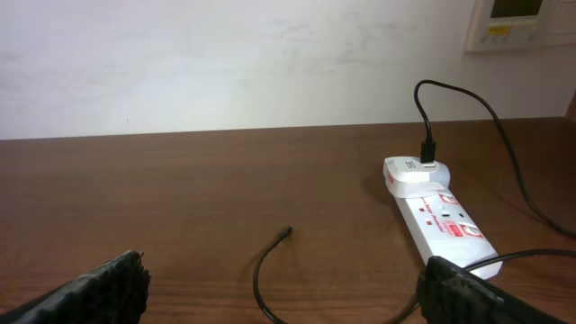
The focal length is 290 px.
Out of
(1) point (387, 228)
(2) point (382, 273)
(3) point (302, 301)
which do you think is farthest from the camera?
(1) point (387, 228)

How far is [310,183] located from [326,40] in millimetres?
278

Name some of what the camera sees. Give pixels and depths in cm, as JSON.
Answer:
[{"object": "wall panel", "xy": [522, 22], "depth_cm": 50.7}]

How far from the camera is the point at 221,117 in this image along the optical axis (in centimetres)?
62.0

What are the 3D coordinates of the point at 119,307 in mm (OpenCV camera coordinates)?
(-47, 41, 81)

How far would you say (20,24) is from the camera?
0.537 m

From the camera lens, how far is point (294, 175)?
45.9 centimetres

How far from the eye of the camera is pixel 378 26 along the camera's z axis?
0.527m

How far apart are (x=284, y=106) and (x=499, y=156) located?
391mm

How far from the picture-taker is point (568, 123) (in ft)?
1.898

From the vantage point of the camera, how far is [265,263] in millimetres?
313

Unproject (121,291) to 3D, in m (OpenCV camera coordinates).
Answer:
(-0.046, 0.037, 0.081)

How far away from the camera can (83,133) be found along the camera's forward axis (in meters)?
0.644

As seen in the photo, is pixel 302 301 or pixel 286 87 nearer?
pixel 302 301

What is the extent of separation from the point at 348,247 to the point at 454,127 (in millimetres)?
410

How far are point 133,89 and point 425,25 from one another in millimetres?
576

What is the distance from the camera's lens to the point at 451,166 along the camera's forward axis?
46.0 centimetres

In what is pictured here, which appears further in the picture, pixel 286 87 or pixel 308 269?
pixel 286 87
